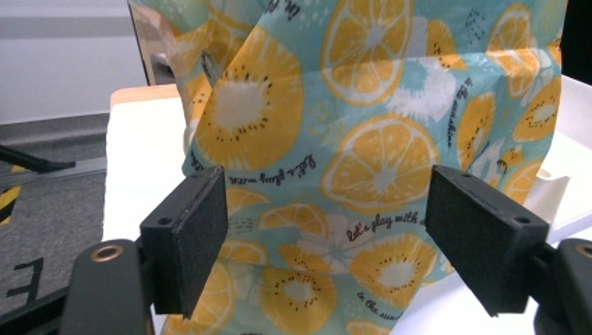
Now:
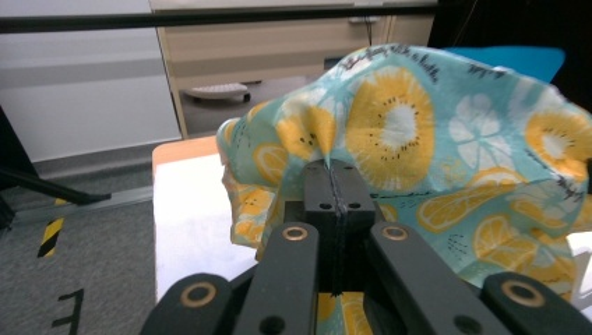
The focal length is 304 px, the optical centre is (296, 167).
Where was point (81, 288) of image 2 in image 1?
[41, 257]
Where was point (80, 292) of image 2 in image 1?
[39, 261]
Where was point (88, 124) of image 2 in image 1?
[49, 87]
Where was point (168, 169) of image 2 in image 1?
[124, 108]
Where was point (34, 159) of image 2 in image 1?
out of view
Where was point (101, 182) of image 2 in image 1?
[64, 150]
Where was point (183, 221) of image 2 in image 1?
[138, 157]
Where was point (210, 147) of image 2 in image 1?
[175, 92]
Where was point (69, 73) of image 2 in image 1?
[22, 26]
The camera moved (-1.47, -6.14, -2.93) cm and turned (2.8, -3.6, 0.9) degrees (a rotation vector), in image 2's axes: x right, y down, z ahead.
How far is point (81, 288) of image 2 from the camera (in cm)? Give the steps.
Match in image 1: (41, 257)
Lens distortion: small
Corrected for the turn = (41, 257) rotated by (-2.8, 3.6, -0.9) degrees = (70, 272)
Parallax in y = 272 - 288 = -16 px
Pixels from centre = 272 - 167 = 105 px
Depth = (focal length × move down - pixels from centre × move ahead) / parallax = (304 × (-6.14) - 105 × (-2.93)) / (-16) = (-1866.56 - (-307.65)) / (-16) = -1558.91 / (-16) = 97.4 cm
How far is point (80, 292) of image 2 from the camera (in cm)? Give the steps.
Match in image 1: (39, 261)
Lens distortion: small
Corrected for the turn = (39, 261) rotated by (-2.8, 3.6, -0.9) degrees = (68, 276)
Parallax in y = 276 - 292 = -16 px
Pixels from centre = 276 - 167 = 109 px
Depth = (focal length × move down - pixels from centre × move ahead) / parallax = (304 × (-6.14) - 109 × (-2.93)) / (-16) = (-1866.56 - (-319.37)) / (-16) = -1547.19 / (-16) = 96.7 cm
